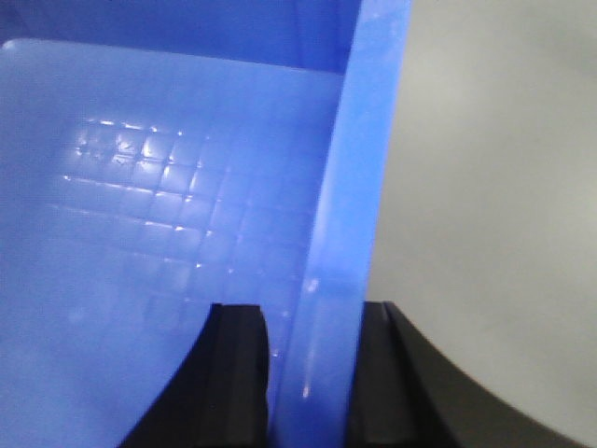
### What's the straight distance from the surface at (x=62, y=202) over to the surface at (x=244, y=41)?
Roughly 0.157 m.

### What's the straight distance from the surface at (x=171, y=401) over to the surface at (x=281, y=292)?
Roughly 0.186 m.

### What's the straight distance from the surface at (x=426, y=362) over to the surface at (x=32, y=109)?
Roughly 0.332 m.

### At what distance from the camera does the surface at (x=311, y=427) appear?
I'd say 0.089 m.

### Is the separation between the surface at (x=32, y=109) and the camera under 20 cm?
nope

